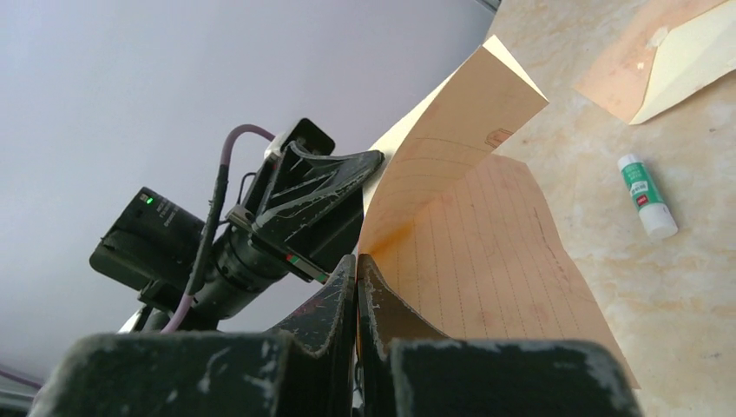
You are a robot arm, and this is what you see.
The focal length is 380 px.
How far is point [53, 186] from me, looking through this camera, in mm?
595 mm.
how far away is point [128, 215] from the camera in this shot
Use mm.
259 mm.
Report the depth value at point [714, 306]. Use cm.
25.7 cm.
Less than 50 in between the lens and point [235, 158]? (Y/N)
Y.
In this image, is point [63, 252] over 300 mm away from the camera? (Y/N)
Y.
